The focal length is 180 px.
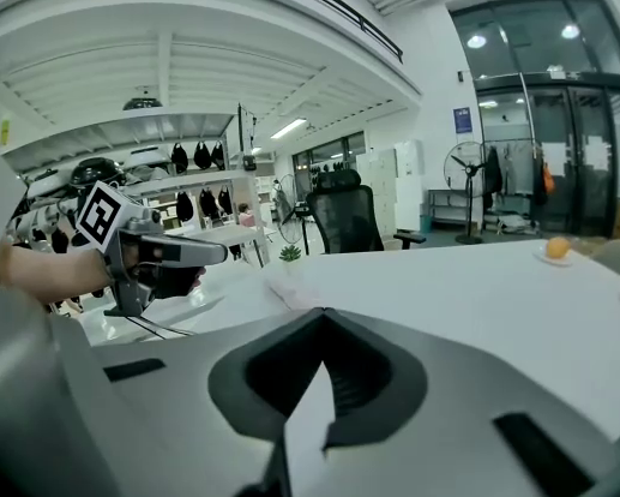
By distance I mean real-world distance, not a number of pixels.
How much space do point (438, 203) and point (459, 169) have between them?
701 millimetres

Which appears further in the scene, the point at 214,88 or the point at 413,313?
the point at 214,88

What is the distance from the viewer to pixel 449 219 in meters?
2.606

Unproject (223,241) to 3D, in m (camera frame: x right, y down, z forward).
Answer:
(-0.541, -0.032, 1.087)

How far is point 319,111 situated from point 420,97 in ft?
6.413

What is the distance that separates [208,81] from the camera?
1.481 m

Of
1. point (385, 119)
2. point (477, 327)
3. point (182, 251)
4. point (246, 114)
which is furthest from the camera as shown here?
point (385, 119)

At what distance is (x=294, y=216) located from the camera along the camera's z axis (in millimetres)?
1957

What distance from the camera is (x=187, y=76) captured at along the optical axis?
128.6cm

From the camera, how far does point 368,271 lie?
1.710ft

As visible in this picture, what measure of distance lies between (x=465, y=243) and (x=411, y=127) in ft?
7.454

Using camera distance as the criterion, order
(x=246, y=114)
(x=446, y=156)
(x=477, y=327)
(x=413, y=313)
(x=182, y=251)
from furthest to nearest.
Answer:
(x=446, y=156), (x=246, y=114), (x=413, y=313), (x=477, y=327), (x=182, y=251)

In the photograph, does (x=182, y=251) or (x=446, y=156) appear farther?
(x=446, y=156)

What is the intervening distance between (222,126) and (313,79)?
1.676 meters

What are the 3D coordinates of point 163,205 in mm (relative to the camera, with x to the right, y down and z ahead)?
(-3984, -1018, 4112)

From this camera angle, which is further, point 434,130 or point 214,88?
point 434,130

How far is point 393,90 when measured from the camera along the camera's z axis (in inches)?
71.49

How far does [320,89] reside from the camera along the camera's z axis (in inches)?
75.38

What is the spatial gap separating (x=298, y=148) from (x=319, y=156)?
0.673 metres

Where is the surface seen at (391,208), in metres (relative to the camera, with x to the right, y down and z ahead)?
(1.544, -0.738, 3.147)

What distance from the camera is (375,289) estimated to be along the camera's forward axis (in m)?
0.432

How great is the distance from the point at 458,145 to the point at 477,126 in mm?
467

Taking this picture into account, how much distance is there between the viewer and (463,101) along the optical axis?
1716 millimetres
